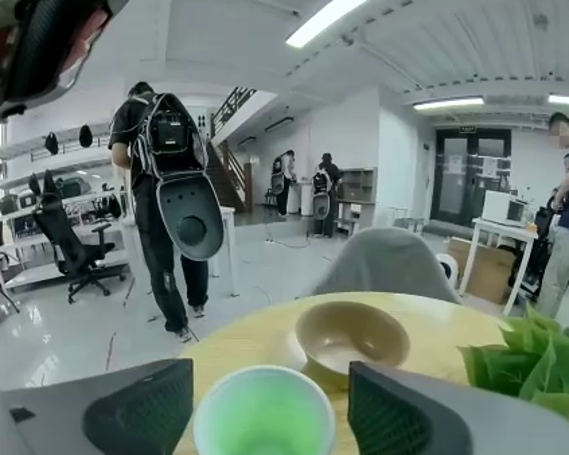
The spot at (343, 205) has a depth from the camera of 4.04 m.
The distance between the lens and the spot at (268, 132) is 6.16 m.
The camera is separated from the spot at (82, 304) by 1.36 m.
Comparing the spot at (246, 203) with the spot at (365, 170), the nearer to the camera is the spot at (365, 170).
